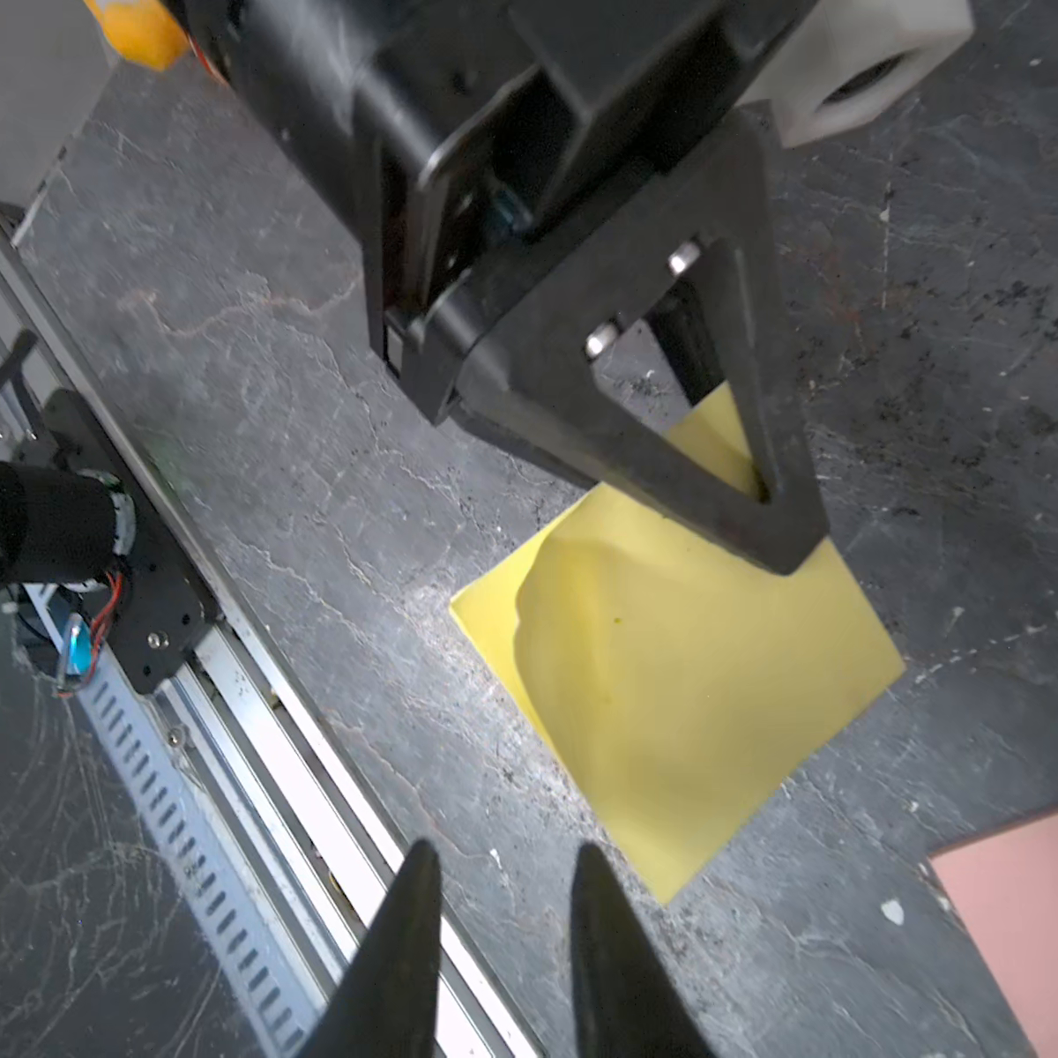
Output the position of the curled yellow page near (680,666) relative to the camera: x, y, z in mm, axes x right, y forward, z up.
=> (36, 127, -27)
